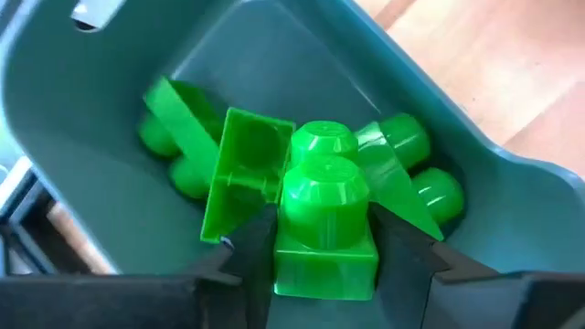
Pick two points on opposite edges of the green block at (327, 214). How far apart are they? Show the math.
Actual size: about 4.8 cm
Edge pixels: (325, 299), (330, 145)
Size in the image = sqrt((330 - 325)^2 + (299 - 145)^2) = 154 px
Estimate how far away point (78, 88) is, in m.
0.146
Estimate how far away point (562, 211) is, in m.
0.090
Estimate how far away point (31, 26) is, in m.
0.119
